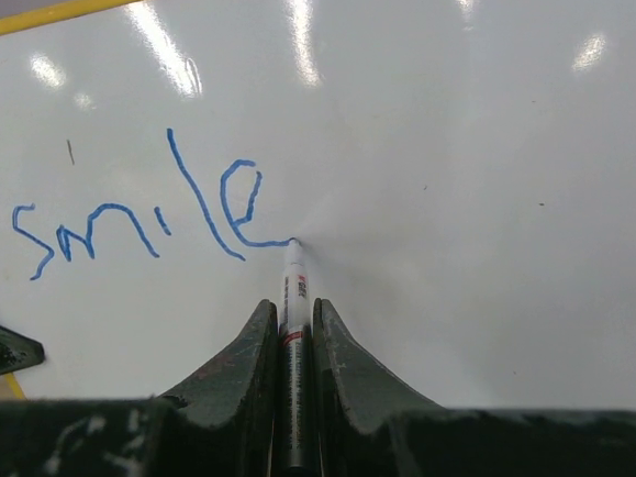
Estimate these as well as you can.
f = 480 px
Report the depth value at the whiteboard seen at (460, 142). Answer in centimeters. About 17.9 centimeters.
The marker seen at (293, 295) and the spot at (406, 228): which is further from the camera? The spot at (406, 228).
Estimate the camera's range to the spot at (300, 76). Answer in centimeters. About 18.0 centimeters.
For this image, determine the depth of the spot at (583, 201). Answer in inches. About 7.1 inches.
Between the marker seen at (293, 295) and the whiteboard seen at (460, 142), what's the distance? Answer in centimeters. About 8.7 centimeters.
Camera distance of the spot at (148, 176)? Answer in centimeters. About 20.9 centimeters.
